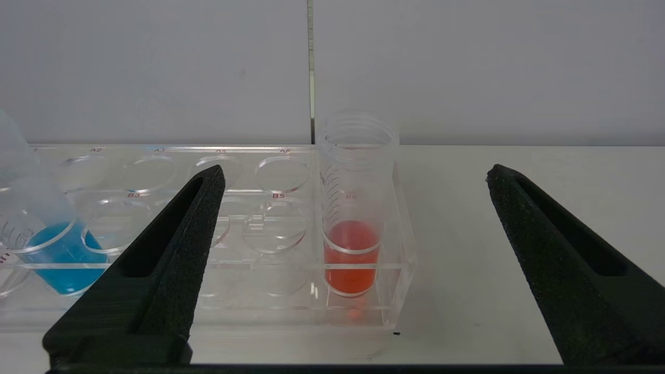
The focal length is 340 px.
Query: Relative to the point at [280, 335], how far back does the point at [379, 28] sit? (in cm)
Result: Depth difference is 5.4 cm.
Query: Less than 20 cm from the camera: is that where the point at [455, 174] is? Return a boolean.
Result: false
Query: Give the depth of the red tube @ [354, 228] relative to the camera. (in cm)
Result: Its depth is about 18.7 cm.
